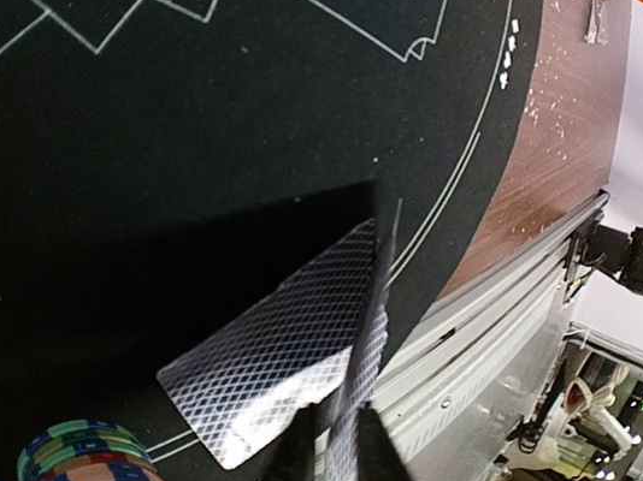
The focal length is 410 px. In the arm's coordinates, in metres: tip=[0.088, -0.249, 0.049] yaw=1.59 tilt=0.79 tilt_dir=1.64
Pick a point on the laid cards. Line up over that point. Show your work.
Laid cards: at (267, 374)
Spot straight below the gripper: (269, 368)
Error right in the picture ≈ -0.001 m
Error up in the picture ≈ -0.003 m
Picture right, in the arm's axes = (cos(yaw), sin(yaw)) = (cos(1.59), sin(1.59)) = (-0.019, 1.000)
Picture up, in the arm's axes = (-sin(yaw), cos(yaw)) = (-1.000, -0.019)
Move = error right · picture right + error up · picture up = -0.001 · (-0.019, 1.000) + (-0.003) · (-1.000, -0.019) = (0.003, -0.001) m
Goal = tip + move = (0.088, -0.249) + (0.003, -0.001) = (0.091, -0.250) m
Length of the move = √(0.003² + (-0.001)²) = 0.003 m
Lined up before the move (within 0.02 m)? 0.003 < 0.02, so yes
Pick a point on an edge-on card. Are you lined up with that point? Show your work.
Edge-on card: at (372, 318)
Spot straight below the gripper: (269, 368)
Error right in the picture ≈ 0.028 m
Error up in the picture ≈ 0.011 m
Picture right, in the arm's axes = (cos(yaw), sin(yaw)) = (cos(1.59), sin(1.59)) = (-0.019, 1.000)
Picture up, in the arm's axes = (-sin(yaw), cos(yaw)) = (-1.000, -0.019)
Move = error right · picture right + error up · picture up = 0.028 · (-0.019, 1.000) + 0.011 · (-1.000, -0.019) = (-0.012, 0.028) m
Goal = tip + move = (0.088, -0.249) + (-0.012, 0.028) = (0.076, -0.221) m
Length of the move = √((-0.012)² + 0.028²) = 0.030 m
Lined up (within 0.02 m)? 0.030 ≥ 0.02, so no
